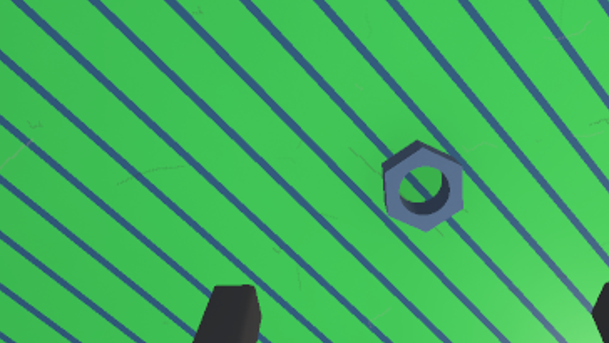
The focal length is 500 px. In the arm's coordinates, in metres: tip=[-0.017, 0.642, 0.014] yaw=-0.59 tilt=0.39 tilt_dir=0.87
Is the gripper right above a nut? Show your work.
Nut: pixel (439, 201)
Spot straight below the gripper: (401, 216)
Error right in the picture ≈ 0.012 m
Error up in the picture ≈ 0.008 m
Picture right, in the arm's axes = (cos(yaw), sin(yaw)) = (cos(-0.59), sin(-0.59)) = (0.831, -0.556)
Picture up, in the arm's axes = (-sin(yaw), cos(yaw)) = (0.556, 0.831)
Move = error right * picture right + error up * picture up = 0.012 * (0.831, -0.556) + 0.008 * (0.556, 0.831) = (0.014, 0.000) m
Target = tip + move = (-0.017, 0.642) + (0.014, 0.000) = (-0.003, 0.642) m
Length of the move = sqrt(0.014^2 + 0.000^2) = 0.014 m
Lined up (within 0.02 m)? 0.014 < 0.02, so yes
